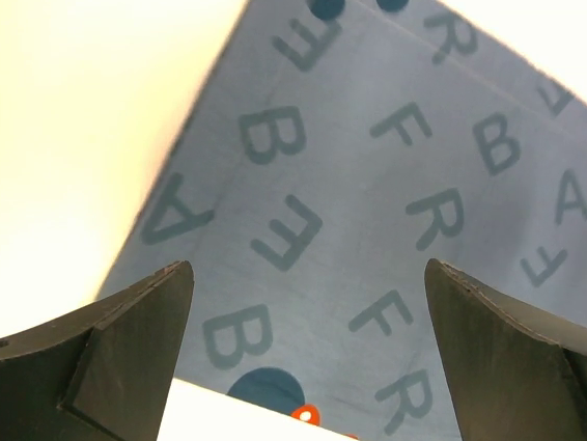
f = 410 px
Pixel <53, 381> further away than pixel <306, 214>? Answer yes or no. No.
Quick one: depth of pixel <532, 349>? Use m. 0.076 m.
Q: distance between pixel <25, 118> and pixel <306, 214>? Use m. 0.229 m.
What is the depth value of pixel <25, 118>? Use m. 0.305 m.
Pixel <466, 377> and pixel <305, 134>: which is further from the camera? Pixel <305, 134>.
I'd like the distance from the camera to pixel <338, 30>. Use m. 0.360 m.
